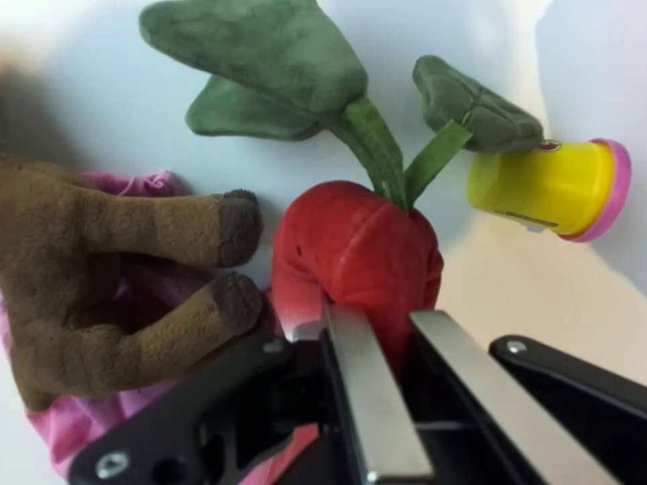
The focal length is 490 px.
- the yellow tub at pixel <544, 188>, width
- Roughly 4.1 centimeters.
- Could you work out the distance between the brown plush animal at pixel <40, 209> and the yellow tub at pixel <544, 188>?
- About 22.4 centimeters.
